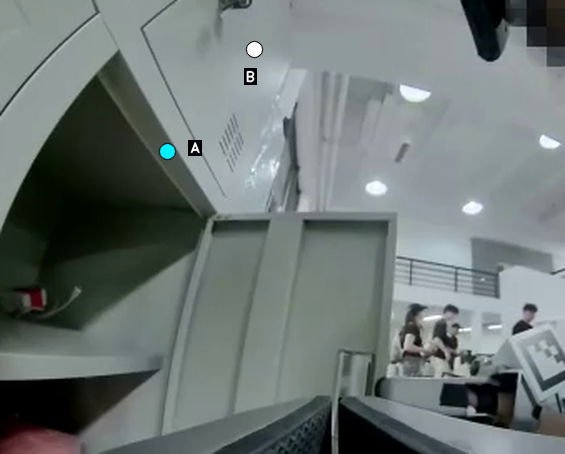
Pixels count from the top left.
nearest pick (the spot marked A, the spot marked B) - the spot marked A
